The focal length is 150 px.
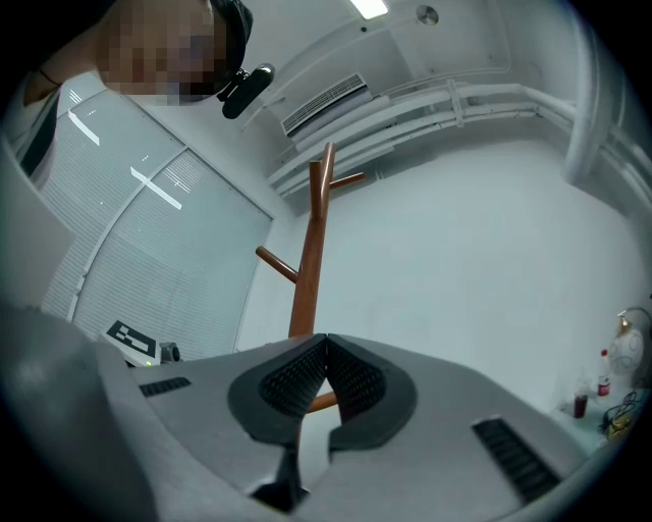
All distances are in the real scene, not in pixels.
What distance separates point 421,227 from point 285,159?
5.297 ft

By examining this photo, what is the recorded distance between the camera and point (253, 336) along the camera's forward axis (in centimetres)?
99.9

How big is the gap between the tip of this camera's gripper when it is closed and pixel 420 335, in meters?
0.740

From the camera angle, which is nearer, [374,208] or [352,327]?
[352,327]

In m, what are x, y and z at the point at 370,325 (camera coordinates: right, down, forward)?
(0.237, 0.347, 0.772)

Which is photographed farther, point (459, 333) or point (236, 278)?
point (236, 278)

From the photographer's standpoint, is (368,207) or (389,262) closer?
(389,262)

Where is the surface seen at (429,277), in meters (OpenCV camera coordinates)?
(0.529, 0.087, 0.700)

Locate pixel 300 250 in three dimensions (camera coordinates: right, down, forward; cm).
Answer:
(-22.7, -9.2, 133.5)

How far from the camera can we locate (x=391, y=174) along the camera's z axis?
1.145 m

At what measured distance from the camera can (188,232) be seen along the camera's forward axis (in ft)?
2.602

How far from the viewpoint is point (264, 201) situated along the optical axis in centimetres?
132.3

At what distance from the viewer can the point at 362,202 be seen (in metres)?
1.198

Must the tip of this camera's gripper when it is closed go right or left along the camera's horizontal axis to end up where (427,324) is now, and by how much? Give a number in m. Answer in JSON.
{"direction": "right", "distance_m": 0.482}

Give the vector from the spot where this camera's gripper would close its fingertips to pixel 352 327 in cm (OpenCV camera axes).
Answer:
(15.9, 32.4, 71.4)

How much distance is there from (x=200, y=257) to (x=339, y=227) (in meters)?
1.029

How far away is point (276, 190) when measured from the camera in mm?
1442

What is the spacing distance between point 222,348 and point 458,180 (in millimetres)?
1931

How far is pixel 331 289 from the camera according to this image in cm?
101.6

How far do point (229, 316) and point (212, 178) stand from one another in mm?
1034

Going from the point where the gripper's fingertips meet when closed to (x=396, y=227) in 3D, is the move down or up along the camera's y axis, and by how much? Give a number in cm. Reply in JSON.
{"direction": "up", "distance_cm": 26.4}

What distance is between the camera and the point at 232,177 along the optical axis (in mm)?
1086

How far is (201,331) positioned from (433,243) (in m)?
1.469

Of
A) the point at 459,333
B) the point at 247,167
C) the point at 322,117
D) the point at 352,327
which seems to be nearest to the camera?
the point at 459,333

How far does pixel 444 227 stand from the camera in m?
0.744

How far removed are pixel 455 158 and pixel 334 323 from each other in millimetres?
1499

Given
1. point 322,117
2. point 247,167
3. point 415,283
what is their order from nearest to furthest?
point 415,283 → point 322,117 → point 247,167
